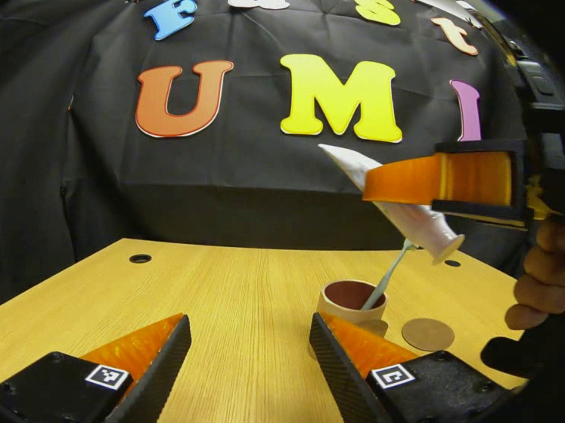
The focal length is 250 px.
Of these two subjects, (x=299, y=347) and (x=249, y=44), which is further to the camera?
(x=249, y=44)

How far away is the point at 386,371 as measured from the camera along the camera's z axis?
68mm

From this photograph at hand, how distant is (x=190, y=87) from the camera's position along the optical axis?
1.829ft

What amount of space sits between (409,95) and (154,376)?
854 millimetres

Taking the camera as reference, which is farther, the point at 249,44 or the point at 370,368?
the point at 249,44

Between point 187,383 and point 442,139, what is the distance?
34.81 inches

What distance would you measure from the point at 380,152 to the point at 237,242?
0.478 metres

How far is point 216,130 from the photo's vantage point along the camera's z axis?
1.876 ft

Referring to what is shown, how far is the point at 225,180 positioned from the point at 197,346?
443 millimetres

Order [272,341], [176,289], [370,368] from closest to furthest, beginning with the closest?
[370,368] → [272,341] → [176,289]

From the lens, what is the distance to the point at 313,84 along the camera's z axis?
577 mm

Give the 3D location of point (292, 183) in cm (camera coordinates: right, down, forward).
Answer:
(2.5, -7.7, 59.1)

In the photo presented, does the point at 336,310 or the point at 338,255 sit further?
the point at 338,255

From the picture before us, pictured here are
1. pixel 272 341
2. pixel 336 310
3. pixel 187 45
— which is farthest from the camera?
pixel 187 45

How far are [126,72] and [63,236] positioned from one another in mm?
616

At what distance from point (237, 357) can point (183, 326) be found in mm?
153

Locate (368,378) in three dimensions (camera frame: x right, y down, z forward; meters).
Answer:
(0.037, 0.072, 0.068)

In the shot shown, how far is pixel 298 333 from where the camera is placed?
281 mm

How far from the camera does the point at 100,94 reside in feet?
1.610

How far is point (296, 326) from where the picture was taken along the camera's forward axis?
0.973ft

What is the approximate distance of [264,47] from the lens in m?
0.562

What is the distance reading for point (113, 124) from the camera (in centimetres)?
52.6

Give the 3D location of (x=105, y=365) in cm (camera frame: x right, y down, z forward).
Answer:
(-6.8, 7.0, 5.7)
